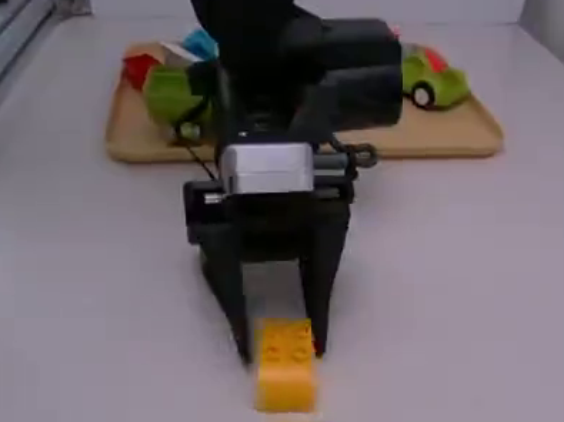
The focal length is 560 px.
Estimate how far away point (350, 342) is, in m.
0.35
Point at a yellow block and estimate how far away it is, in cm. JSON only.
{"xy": [286, 385], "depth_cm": 30.1}
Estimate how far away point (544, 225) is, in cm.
45.0
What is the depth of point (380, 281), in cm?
39.0
